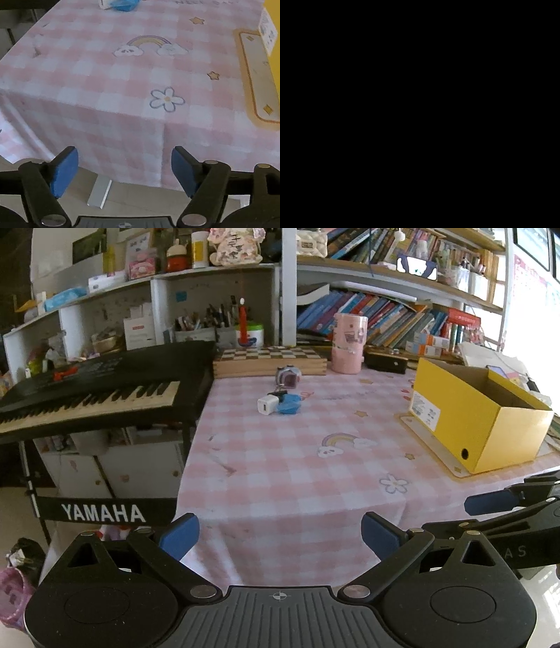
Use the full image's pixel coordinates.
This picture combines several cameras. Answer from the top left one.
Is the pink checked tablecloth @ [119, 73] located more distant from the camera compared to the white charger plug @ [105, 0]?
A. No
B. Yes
A
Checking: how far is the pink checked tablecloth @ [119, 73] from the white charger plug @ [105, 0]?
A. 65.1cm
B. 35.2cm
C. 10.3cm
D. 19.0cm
D
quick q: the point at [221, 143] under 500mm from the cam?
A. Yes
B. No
A
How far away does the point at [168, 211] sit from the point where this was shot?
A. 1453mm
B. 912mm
B
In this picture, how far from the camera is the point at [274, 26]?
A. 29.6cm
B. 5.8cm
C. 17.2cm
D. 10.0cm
A
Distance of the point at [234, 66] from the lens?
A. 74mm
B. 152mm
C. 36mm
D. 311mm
D
